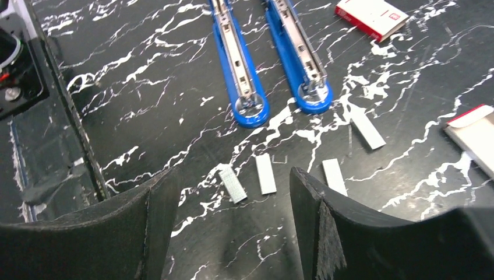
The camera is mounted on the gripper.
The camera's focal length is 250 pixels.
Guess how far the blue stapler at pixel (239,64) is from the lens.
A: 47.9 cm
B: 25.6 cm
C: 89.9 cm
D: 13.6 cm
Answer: B
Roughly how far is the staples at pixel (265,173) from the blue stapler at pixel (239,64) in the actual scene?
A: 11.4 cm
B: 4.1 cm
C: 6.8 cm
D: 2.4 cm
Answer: A
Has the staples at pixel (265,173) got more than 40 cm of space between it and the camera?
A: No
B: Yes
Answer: A
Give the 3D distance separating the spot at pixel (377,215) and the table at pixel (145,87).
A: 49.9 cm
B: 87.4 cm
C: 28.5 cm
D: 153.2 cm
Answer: C
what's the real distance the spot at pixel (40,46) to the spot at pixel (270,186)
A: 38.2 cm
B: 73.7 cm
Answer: A
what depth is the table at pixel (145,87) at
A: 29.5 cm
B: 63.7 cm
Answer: A
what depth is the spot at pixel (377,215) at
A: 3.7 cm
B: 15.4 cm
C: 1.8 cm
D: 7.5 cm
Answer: D
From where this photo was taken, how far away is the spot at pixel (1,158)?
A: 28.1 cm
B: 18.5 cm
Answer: A
